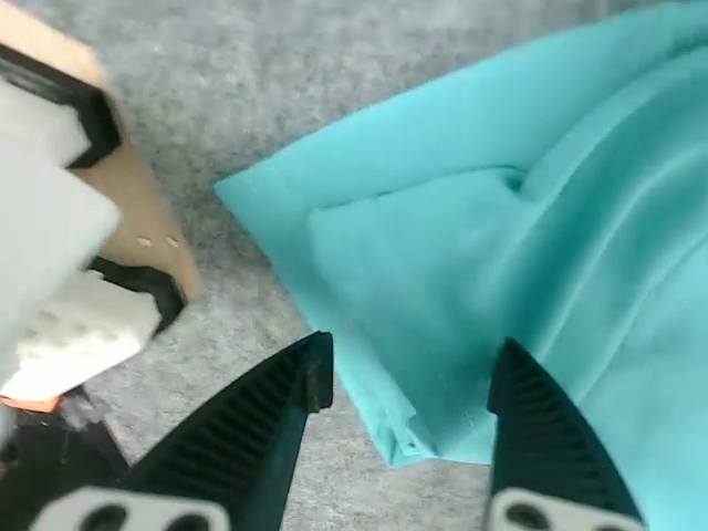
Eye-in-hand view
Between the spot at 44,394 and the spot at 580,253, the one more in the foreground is the spot at 580,253.
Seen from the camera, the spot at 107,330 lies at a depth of 13.9 cm.
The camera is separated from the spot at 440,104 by 11.1 cm.
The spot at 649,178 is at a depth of 11.6 cm.
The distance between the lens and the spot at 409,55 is 10.5 cm.
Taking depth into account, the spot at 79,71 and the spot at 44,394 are 10.2 cm apart.
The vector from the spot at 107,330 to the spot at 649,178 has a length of 14.5 cm.
